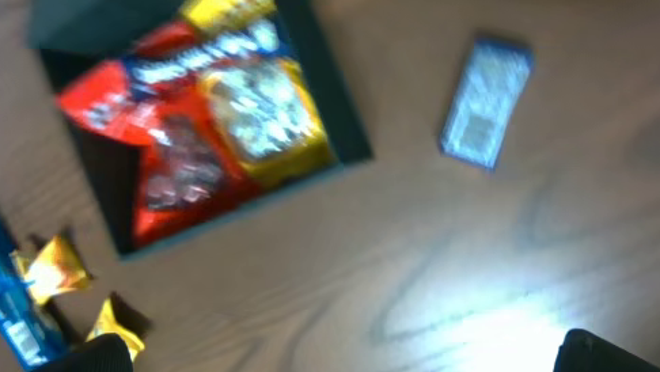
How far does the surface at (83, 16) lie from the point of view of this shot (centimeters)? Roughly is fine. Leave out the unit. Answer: 33
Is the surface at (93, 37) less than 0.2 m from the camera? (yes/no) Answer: No.
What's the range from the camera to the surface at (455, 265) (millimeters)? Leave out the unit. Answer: 330
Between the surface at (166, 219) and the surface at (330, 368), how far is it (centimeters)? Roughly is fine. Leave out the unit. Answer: 19
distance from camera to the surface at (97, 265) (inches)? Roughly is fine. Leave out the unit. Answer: 18
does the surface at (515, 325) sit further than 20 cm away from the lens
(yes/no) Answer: Yes.
